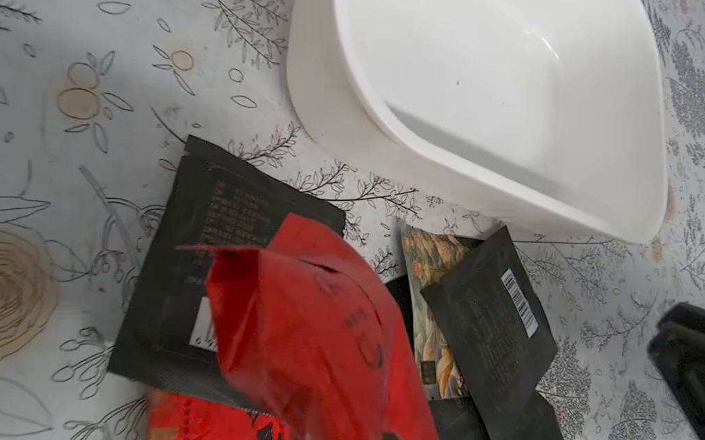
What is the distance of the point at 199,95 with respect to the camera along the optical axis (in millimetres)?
191

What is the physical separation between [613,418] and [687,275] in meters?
0.18

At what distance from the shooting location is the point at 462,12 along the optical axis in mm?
286

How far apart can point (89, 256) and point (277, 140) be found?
0.09m

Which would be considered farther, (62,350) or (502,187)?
(502,187)

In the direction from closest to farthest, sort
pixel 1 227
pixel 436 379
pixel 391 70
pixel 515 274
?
1. pixel 1 227
2. pixel 436 379
3. pixel 391 70
4. pixel 515 274

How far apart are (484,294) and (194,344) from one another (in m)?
0.16

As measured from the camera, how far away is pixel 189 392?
0.16m

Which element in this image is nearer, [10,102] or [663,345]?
[10,102]

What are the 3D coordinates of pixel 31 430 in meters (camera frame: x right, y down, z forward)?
(-0.101, 0.061, 0.150)

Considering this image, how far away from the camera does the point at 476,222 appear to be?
11.11 inches

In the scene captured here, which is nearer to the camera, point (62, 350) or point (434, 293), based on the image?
point (62, 350)

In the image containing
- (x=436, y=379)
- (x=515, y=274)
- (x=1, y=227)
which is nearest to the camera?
(x=1, y=227)

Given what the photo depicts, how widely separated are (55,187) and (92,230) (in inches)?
0.70

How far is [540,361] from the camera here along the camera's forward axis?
10.82 inches

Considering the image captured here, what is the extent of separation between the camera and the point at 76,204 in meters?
0.16

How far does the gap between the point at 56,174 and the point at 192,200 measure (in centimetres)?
4.5

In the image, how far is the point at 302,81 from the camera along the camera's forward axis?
19.3cm

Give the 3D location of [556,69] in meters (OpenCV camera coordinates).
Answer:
(0.149, -0.104, 0.336)

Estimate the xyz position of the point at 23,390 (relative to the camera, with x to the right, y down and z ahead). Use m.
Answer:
(-0.103, 0.050, 0.150)

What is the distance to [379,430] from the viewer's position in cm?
8.3

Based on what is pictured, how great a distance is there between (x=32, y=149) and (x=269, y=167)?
8.7 cm

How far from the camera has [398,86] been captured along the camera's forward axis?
25.1cm
